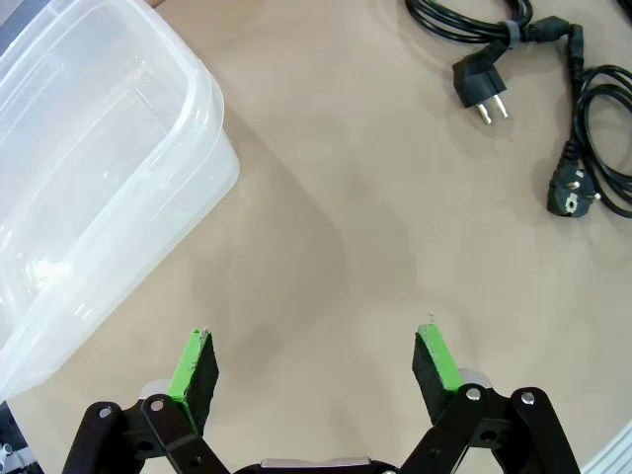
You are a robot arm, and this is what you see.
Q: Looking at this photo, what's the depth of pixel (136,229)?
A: 167 mm.
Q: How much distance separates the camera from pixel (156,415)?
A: 86 mm.
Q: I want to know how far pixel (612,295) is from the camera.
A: 214 mm.
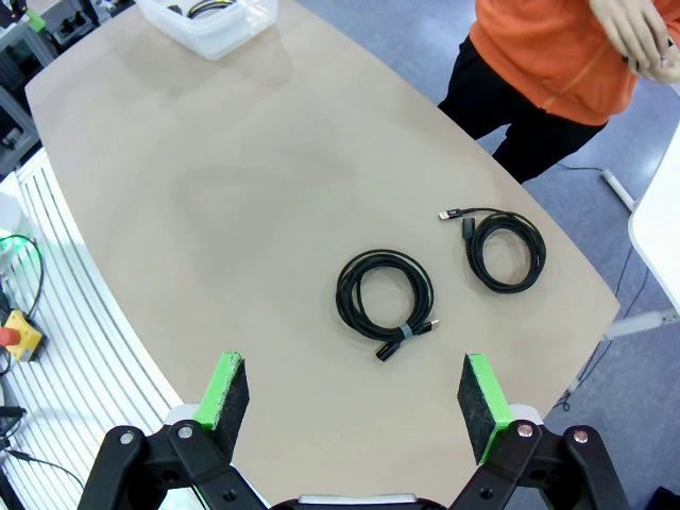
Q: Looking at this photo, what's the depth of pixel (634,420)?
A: 1303 mm.
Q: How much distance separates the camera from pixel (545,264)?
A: 540 mm.
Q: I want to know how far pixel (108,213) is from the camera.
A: 537 mm.
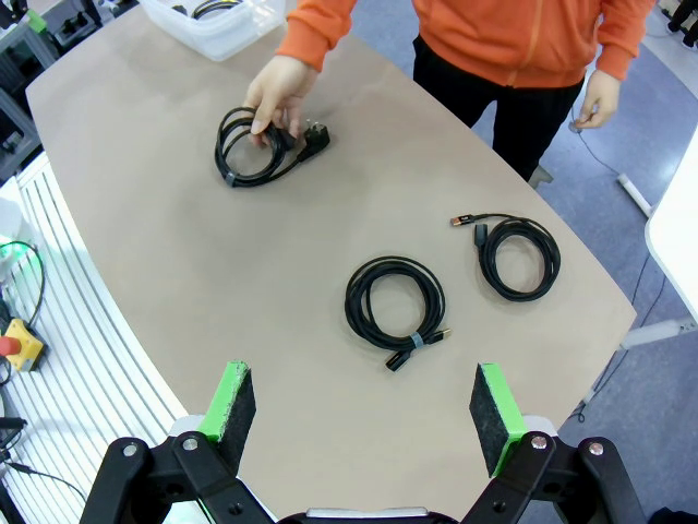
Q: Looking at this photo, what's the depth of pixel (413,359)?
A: 499 mm.
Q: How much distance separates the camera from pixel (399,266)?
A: 518 mm.
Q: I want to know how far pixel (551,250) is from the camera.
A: 523 mm.
